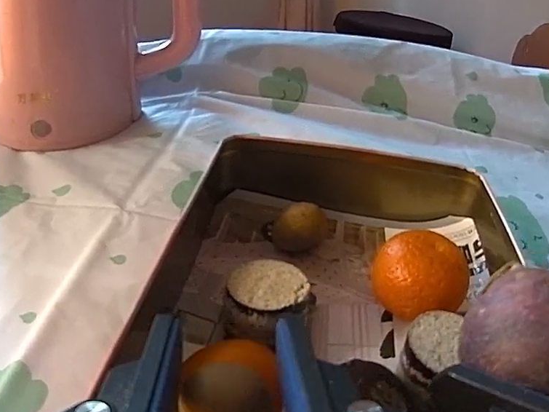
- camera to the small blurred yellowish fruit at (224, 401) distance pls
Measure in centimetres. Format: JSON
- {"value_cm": 13.2}
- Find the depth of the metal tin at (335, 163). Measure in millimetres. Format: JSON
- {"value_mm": 244}
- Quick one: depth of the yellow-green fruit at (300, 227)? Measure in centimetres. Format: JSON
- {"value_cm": 21.9}
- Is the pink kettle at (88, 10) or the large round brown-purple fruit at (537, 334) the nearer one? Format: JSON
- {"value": "large round brown-purple fruit"}
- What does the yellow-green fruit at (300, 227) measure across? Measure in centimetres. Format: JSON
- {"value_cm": 3.0}
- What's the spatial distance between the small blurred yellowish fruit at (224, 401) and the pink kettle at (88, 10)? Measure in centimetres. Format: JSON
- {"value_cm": 28.9}
